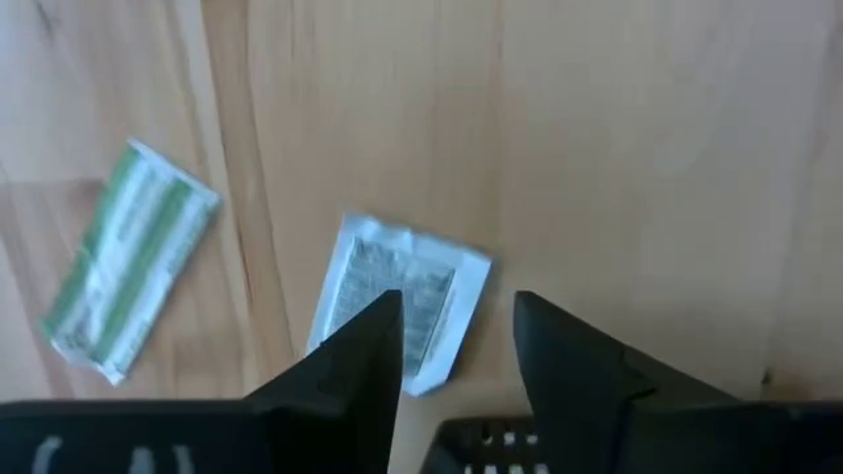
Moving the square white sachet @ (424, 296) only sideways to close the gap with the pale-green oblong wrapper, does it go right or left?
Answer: left
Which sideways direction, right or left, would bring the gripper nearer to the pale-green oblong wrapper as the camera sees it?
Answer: left
